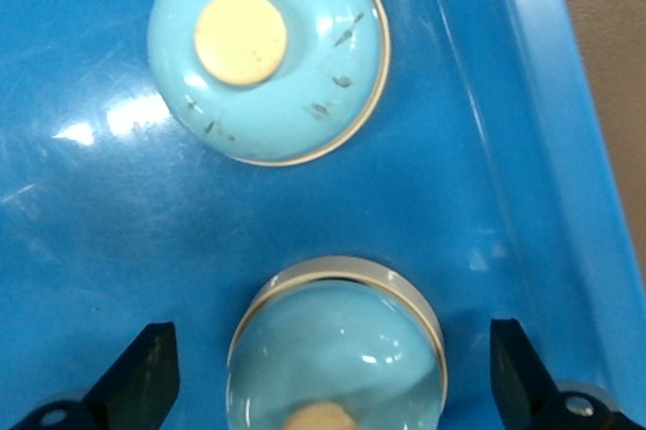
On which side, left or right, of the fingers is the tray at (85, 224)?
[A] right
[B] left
[B] left
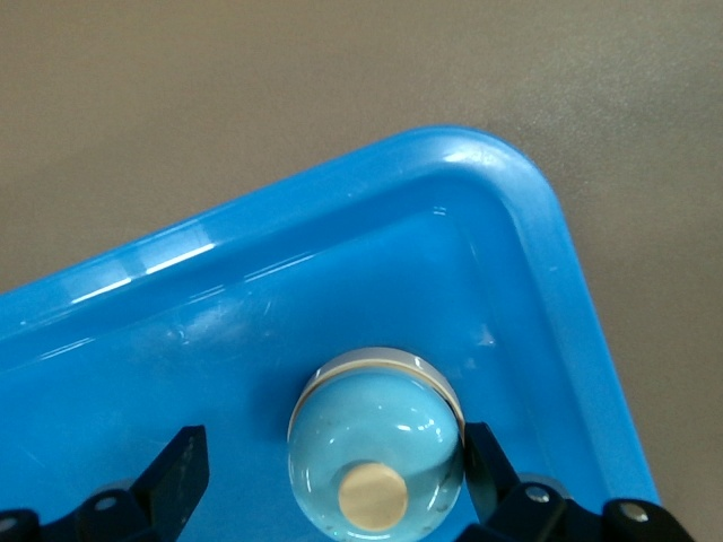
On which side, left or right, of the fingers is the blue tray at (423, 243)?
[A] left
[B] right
[B] right
